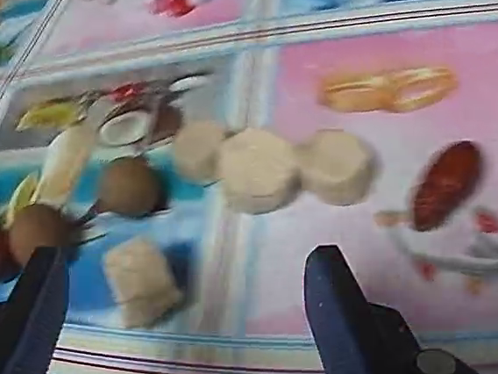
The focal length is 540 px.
If an outpainting tool extended the scene outward past the pale ribbed chunk at (141, 282), away from the lone red date at (443, 180), which border would grow, left or right?
left
Which way does the lone red date at (443, 180) slide in the picture if it's pulled toward the pale ribbed chunk at (141, 282), left or right?
left
